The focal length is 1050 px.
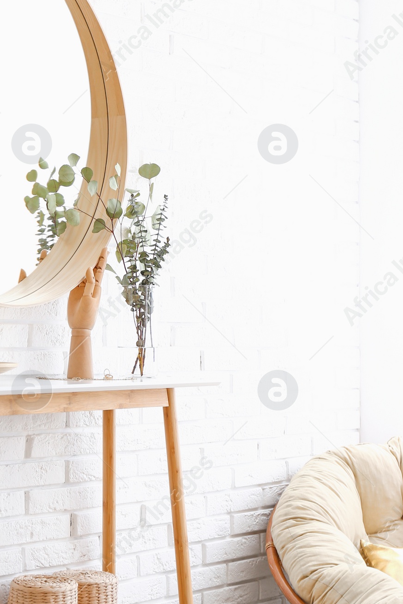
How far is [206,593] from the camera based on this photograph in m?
2.76

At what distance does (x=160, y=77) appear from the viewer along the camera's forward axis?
2672 millimetres

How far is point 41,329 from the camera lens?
232 centimetres

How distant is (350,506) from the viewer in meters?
2.89

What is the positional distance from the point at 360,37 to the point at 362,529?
1.63 metres

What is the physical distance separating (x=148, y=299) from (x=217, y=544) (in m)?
0.80

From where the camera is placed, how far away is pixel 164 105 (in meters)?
2.68

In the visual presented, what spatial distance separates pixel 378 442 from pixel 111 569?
131 cm

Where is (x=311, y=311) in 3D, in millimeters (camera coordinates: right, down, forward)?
(337, 28, 3255)

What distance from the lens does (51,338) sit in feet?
7.70

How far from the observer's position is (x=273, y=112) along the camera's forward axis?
10.2 ft

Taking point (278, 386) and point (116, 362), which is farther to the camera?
point (278, 386)

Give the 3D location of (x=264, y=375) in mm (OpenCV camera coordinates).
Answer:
(180, 209, 3035)

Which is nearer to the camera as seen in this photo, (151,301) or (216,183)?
(151,301)

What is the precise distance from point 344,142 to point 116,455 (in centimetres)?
144

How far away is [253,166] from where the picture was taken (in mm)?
3012

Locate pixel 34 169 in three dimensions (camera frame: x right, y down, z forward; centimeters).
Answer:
(-37, -29, 229)

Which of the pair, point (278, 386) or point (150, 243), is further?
point (278, 386)

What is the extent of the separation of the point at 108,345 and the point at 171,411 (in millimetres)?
269

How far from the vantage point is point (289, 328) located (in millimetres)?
3150

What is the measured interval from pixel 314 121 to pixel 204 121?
1.97 feet
